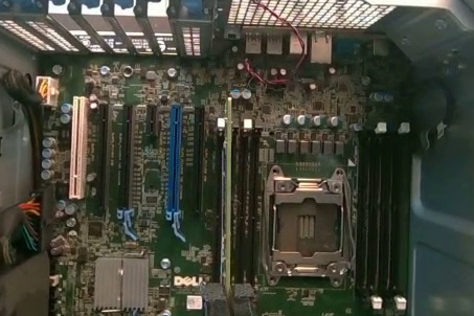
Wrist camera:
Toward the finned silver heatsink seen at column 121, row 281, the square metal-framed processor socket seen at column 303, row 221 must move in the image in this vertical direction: down.
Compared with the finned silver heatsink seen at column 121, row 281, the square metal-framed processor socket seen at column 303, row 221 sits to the right in the photo.
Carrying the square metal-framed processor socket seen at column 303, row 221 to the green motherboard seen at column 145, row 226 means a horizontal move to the left in the frame.
